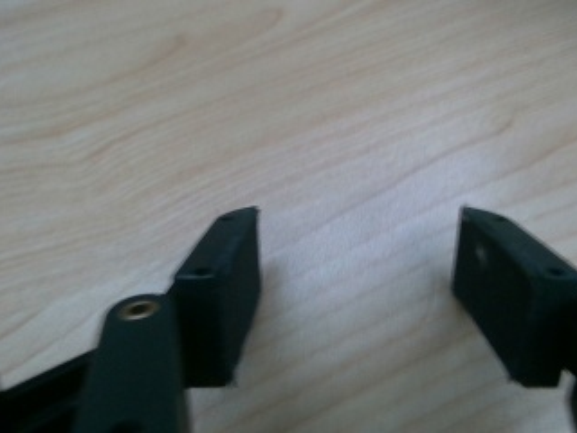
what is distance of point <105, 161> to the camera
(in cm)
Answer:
Estimated at 14 centimetres.
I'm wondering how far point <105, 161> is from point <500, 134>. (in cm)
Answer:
Close to 13 centimetres.
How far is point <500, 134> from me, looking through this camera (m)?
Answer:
Roughly 0.13 metres from the viewpoint.
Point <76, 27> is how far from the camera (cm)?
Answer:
Estimated at 17 centimetres.
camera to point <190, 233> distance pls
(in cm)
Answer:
12 centimetres or so.
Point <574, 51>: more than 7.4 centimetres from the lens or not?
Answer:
Yes
